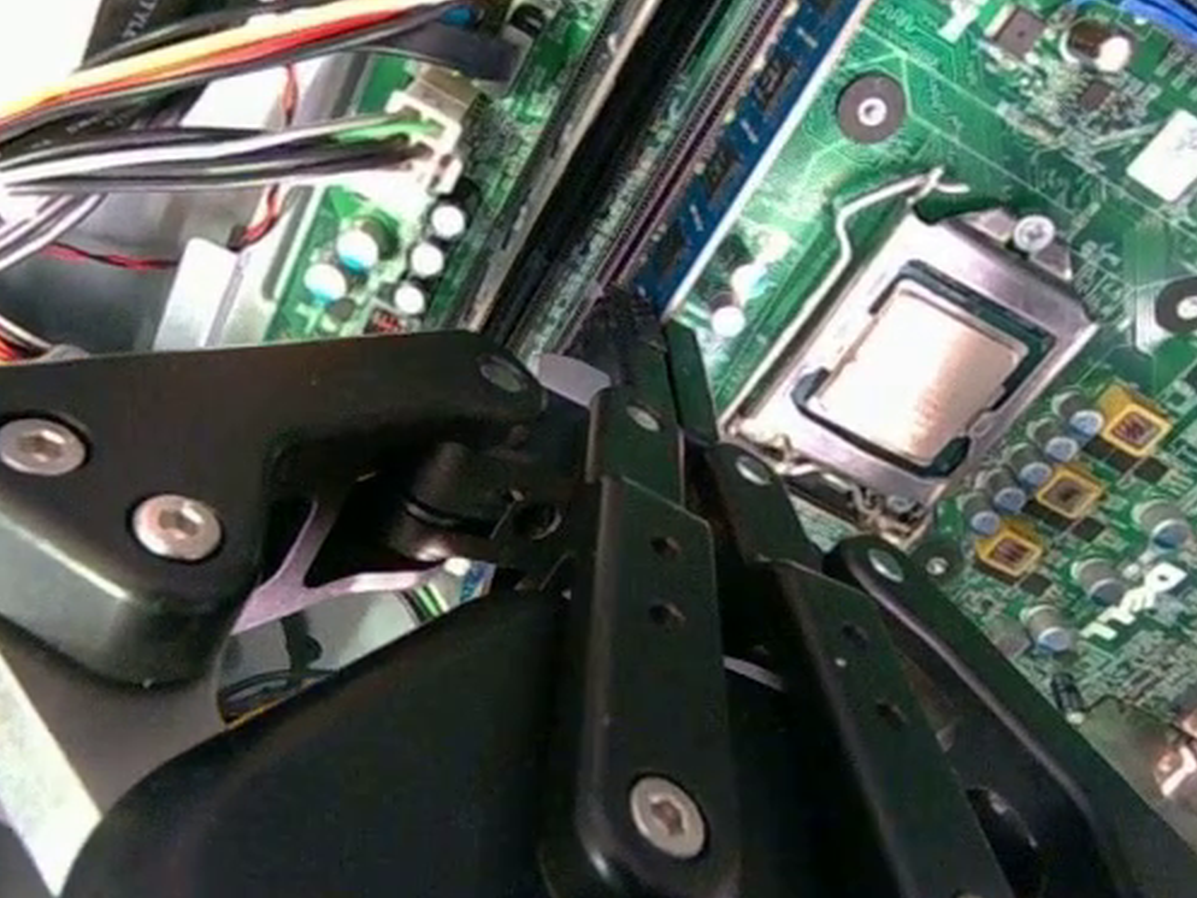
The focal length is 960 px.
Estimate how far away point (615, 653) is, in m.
0.079
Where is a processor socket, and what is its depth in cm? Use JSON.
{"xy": [894, 381], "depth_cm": 18.8}
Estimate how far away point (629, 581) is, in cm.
8.9
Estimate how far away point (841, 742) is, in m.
0.082
